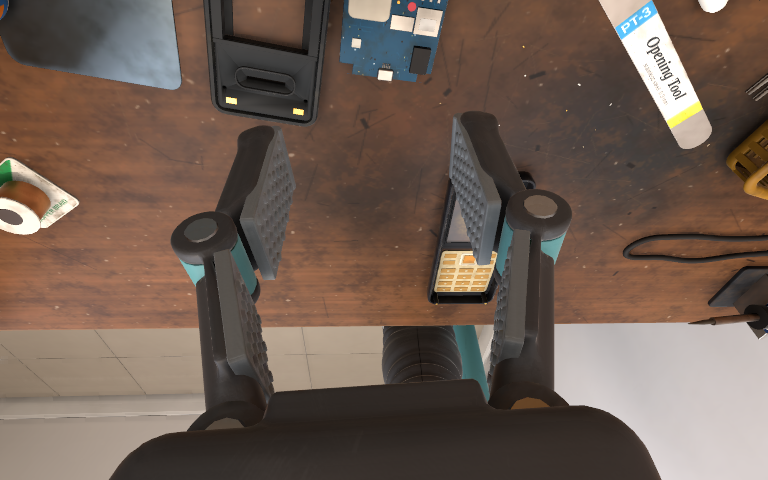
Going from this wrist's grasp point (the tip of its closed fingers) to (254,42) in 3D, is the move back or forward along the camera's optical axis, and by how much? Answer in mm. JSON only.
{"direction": "forward", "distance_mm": 55}

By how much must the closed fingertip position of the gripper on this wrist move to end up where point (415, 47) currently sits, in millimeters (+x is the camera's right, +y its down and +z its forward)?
(18, -66, 58)

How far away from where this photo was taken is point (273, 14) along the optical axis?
0.185 metres

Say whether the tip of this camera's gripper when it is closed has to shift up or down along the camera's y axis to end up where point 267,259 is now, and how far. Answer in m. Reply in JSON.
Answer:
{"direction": "down", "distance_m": 0.026}

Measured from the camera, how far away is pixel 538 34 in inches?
7.71

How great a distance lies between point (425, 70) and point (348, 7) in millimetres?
44

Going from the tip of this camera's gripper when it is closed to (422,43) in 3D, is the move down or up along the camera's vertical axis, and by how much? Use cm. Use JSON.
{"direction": "up", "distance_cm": 6.8}

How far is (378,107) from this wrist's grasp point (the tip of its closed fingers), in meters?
0.096

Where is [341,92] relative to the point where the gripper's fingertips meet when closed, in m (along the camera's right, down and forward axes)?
(-0.017, -0.052, 0.077)

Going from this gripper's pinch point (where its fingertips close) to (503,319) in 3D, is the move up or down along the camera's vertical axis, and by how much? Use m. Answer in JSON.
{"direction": "down", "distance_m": 0.037}

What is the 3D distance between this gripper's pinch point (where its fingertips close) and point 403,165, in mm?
114

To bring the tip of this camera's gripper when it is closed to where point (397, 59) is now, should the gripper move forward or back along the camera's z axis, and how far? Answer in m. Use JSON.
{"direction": "forward", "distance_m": 0.064}

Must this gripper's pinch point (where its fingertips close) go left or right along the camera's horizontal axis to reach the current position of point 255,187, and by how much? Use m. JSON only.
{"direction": "left", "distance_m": 0.030}

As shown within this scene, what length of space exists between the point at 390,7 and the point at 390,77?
0.030 meters

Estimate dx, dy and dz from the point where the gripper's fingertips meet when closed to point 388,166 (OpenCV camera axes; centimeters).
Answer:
(0.7, -2.1, 11.1)

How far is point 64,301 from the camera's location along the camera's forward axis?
1.054ft

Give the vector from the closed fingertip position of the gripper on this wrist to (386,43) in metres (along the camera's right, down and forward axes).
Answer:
(0.005, -0.068, 0.059)

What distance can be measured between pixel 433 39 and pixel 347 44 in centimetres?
3.9

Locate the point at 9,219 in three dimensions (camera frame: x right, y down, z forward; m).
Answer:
(-0.207, -0.011, 0.236)

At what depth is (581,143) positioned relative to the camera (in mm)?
240
